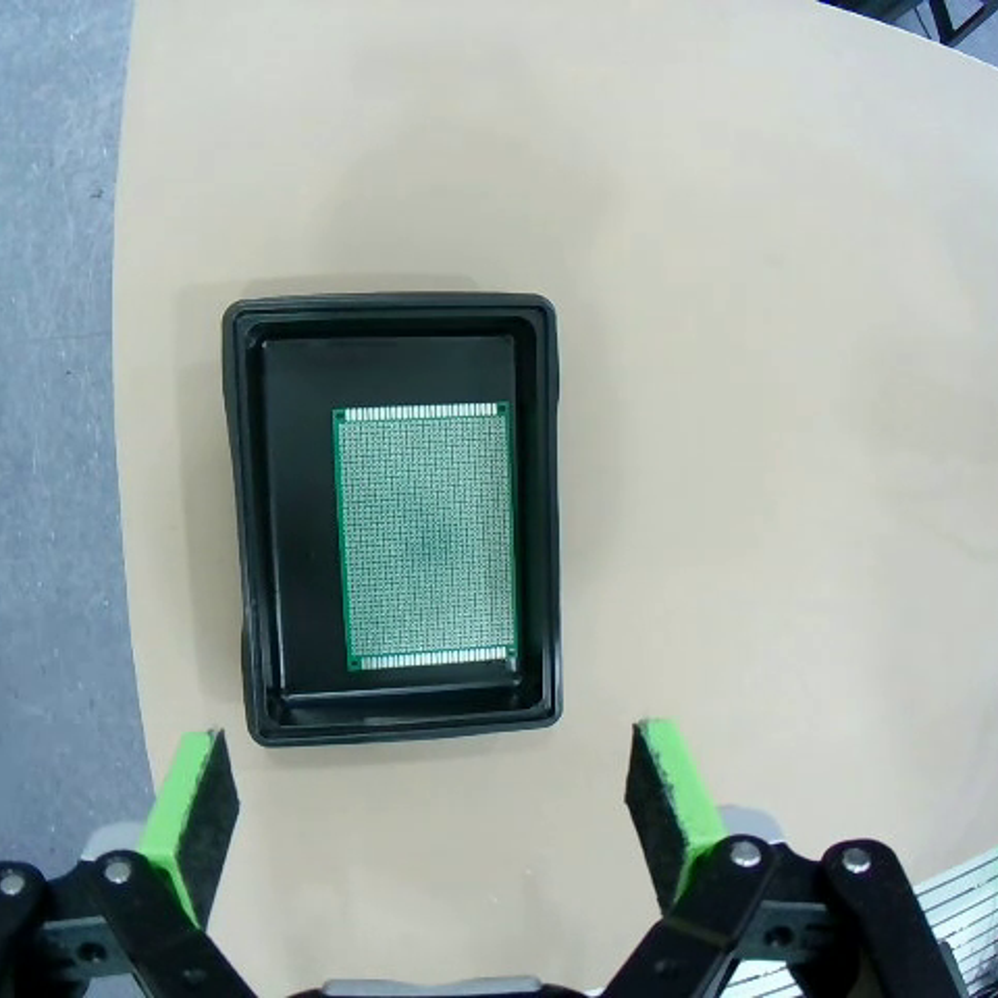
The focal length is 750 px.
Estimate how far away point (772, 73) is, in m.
0.345
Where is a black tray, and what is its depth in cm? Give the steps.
Location: (302, 358)
Edges: (386, 295), (408, 737)
Span in pixels = √((408 − 386)² + (737 − 295)²) = 443 px
Actual span ≈ 19.0 cm
Depth = focal length × actual span ÷ span in pixels = 750 × 19.0 ÷ 443 = 32.2 cm
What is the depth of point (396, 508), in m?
0.336
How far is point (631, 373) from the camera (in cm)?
34.8
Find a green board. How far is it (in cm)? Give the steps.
Location: (423, 477)
Edges: (420, 406), (435, 664)
Span in pixels = √((435 − 420)² + (664 − 406)²) = 258 px
Actual span ≈ 11.8 cm
Depth = focal length × actual span ÷ span in pixels = 750 × 11.8 ÷ 258 = 34.3 cm
